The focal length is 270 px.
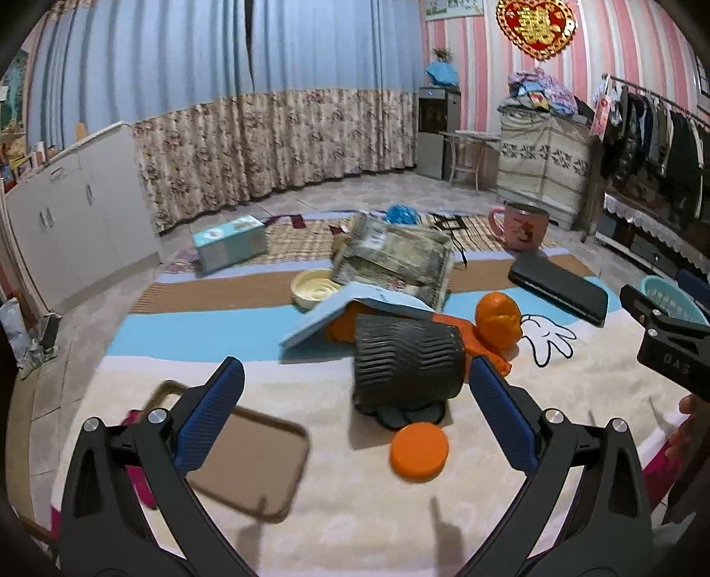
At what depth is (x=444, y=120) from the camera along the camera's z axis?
2.380m

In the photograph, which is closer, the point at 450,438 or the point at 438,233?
the point at 450,438

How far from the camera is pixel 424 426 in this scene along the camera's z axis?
16.5cm

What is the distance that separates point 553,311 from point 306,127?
8.217ft

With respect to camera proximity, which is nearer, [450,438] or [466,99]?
[450,438]

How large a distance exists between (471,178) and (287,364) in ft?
9.267

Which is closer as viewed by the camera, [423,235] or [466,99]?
[423,235]

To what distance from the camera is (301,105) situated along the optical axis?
205.3cm

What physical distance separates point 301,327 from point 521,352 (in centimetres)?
21.1

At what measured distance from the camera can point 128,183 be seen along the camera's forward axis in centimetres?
114.7

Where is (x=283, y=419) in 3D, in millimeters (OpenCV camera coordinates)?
(-52, 101, 179)

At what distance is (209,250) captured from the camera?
1.158 ft

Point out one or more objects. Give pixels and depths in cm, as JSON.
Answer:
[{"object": "crumpled orange wrapper", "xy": [474, 341], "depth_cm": 23.6}, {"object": "orange lid", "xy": [420, 450], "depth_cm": 15.0}, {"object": "blanket-covered table", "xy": [355, 510], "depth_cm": 12.7}, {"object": "tissue box", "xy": [231, 242], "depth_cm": 37.0}, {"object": "light blue card", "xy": [328, 311], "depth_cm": 23.5}, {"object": "crinkled snack bag", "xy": [394, 260], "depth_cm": 29.6}]

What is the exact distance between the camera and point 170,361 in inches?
8.92

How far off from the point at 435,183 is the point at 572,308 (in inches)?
100.54

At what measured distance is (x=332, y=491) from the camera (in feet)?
0.454

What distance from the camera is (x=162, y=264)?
1424 millimetres

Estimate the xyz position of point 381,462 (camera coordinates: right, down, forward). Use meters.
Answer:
(0.018, 0.122, 0.156)
